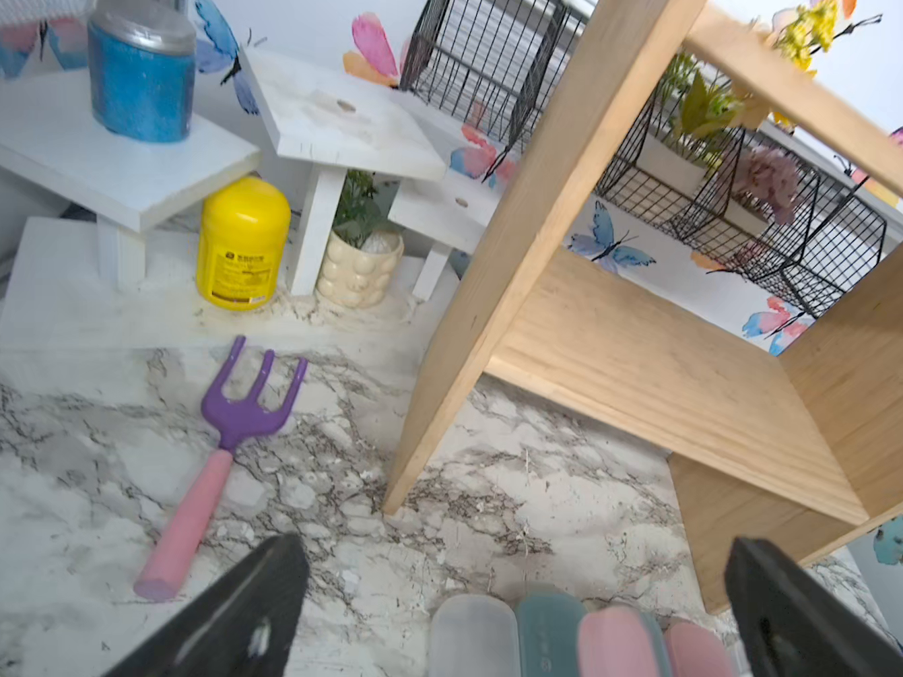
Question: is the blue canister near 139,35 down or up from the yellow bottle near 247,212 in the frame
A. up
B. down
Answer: A.

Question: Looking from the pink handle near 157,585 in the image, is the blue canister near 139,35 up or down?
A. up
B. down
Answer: A.

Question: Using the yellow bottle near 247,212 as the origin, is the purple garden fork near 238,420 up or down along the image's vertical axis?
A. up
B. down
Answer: B.

